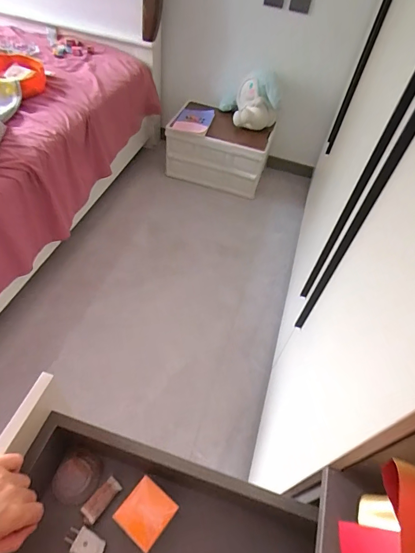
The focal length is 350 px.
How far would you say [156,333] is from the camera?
1.342 metres

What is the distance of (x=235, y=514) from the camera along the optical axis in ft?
1.731

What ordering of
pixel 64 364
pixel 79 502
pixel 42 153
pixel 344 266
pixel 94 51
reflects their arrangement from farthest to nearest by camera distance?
pixel 94 51 → pixel 64 364 → pixel 42 153 → pixel 344 266 → pixel 79 502

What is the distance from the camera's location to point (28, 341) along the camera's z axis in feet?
4.168

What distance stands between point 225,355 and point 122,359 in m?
0.380

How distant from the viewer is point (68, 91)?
56.16 inches

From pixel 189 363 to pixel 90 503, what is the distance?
0.772m

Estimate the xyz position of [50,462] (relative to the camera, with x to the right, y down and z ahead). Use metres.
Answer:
(-0.240, 0.285, 0.540)

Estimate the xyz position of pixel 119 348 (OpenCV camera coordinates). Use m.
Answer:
(-0.331, 0.270, 1.323)

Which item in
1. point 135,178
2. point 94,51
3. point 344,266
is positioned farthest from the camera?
point 135,178

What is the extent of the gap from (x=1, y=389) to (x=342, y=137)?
1.479m

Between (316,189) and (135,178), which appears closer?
(316,189)

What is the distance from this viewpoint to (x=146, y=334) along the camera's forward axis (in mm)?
1346

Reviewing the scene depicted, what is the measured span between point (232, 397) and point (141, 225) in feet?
2.988

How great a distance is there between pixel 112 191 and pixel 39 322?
2.210 ft

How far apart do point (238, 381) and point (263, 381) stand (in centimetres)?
8.9

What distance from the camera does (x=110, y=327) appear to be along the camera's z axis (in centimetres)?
135.6

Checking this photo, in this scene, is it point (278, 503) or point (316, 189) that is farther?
point (316, 189)

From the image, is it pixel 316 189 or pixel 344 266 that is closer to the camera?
pixel 344 266

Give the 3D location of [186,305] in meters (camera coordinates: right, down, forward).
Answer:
(-0.084, 0.115, 1.378)

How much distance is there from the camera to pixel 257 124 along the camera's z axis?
1559 millimetres

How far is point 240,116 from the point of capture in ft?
5.073

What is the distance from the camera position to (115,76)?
1.540 metres
